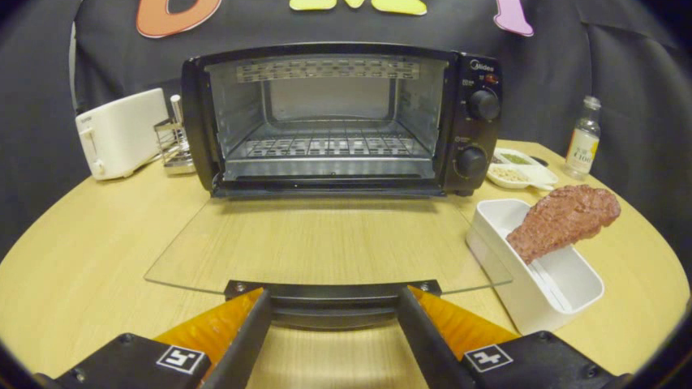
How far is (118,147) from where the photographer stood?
326 mm

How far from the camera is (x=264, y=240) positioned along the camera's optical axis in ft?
0.793

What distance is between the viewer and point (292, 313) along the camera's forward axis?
0.142m

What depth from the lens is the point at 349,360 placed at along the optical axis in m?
0.134

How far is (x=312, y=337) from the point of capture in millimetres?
150

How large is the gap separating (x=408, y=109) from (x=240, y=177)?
0.881 ft

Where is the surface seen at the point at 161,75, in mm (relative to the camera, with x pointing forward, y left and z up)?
(474, 471, 354)

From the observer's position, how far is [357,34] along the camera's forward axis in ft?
1.680

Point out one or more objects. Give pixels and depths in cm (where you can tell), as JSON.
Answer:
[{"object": "white rectangular tray", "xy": [545, 277], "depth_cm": 18.5}, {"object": "white toaster", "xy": [122, 131], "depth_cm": 32.7}, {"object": "black toaster oven", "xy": [341, 120], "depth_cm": 46.1}, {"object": "small divided dish", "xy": [520, 173], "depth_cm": 37.1}, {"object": "clear bottle", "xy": [583, 138]}, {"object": "small metal rack", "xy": [175, 145], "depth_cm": 38.5}]

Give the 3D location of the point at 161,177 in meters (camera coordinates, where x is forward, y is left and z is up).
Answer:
(0.363, 0.315, 0.033)

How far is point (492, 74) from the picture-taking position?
216 mm

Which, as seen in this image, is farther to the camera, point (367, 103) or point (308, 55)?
point (367, 103)

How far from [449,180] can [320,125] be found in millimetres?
248

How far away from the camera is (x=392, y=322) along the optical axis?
0.163 m

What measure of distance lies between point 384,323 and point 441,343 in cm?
8.6

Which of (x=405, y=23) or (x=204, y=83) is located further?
(x=405, y=23)

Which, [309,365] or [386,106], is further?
[386,106]

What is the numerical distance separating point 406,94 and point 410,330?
37.3 cm
